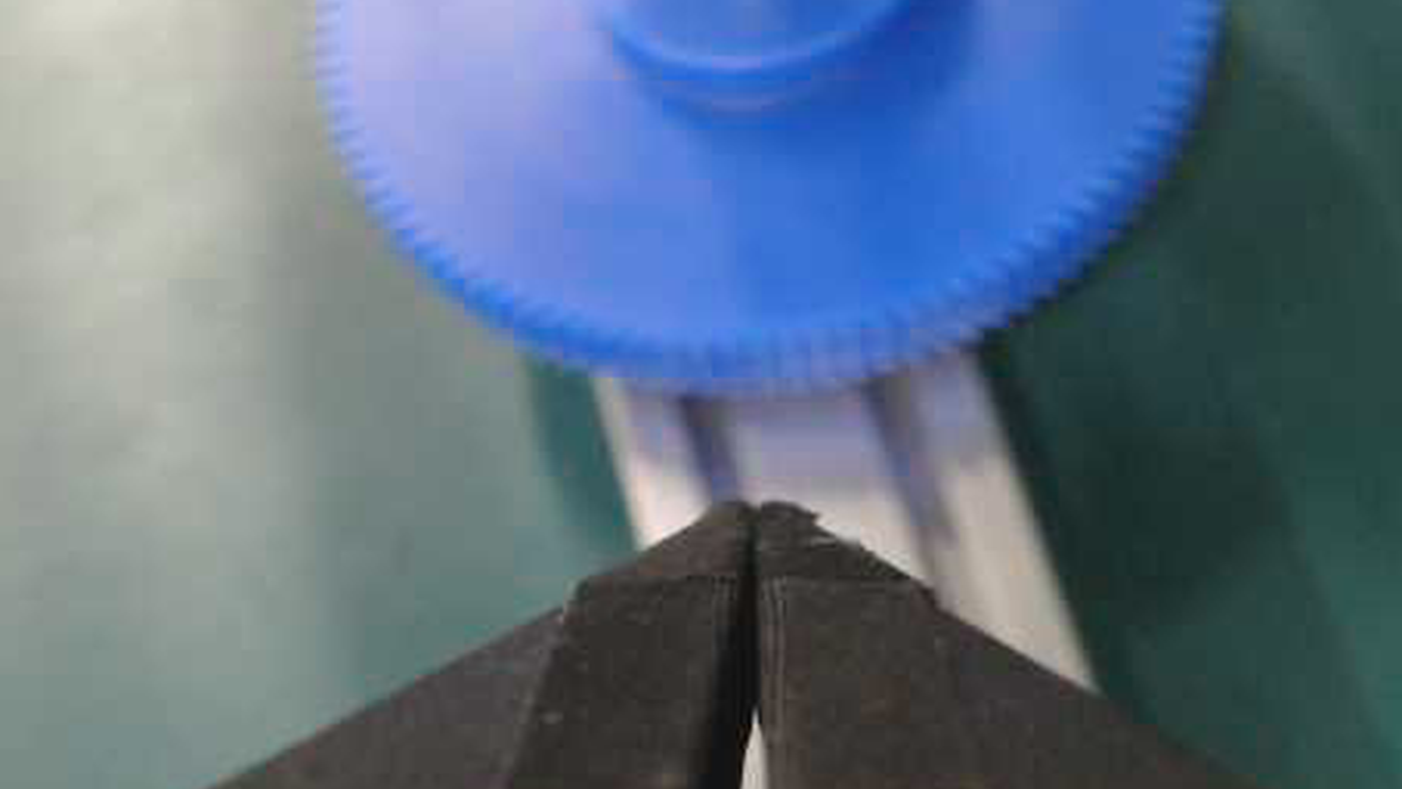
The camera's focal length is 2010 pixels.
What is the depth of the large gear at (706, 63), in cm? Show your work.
Actual size: about 14.3 cm
Edge pixels: (320, 63), (1205, 63)
Size in the image = 1205 - 320 = 885 px
Depth = focal length * actual size / size in the image = 2010 * 14.3 / 885 = 32.5 cm
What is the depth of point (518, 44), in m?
0.327
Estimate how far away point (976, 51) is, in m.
0.316
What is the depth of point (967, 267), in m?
0.299
